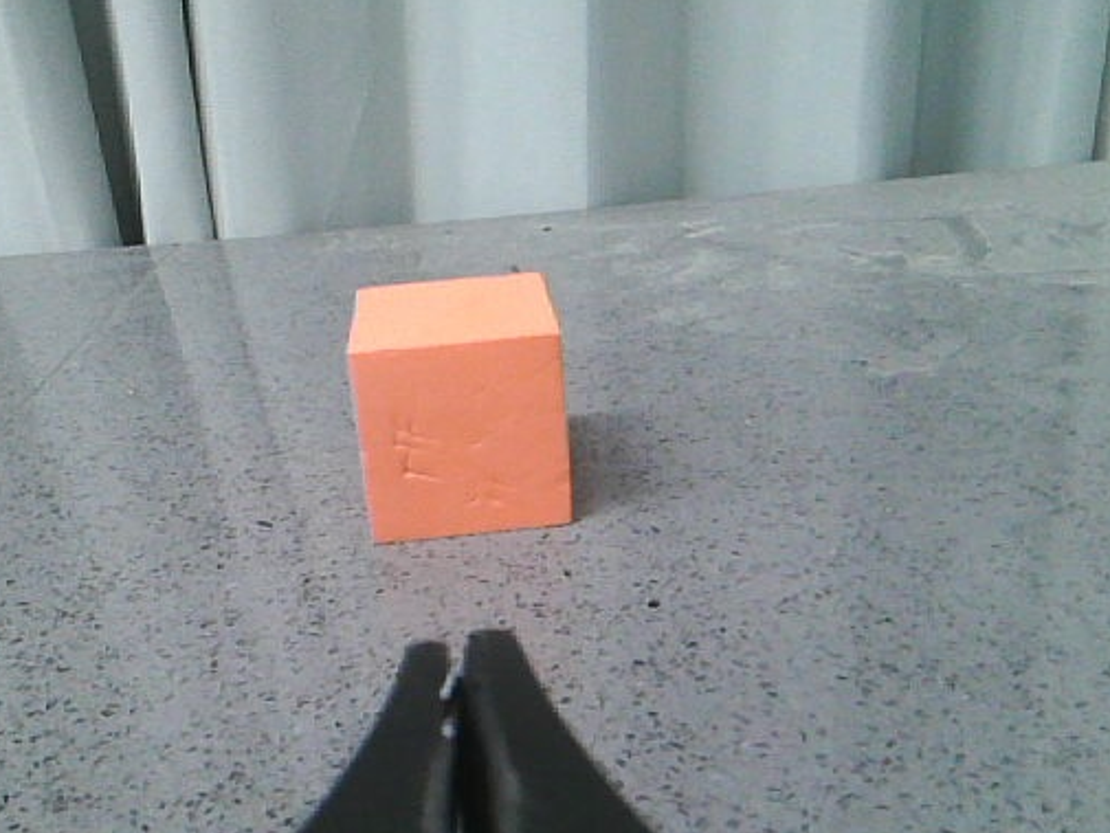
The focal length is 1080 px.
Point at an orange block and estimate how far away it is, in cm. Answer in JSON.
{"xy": [456, 359], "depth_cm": 29.7}
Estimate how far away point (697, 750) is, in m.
0.231
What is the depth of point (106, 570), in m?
0.322
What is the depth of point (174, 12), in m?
0.614
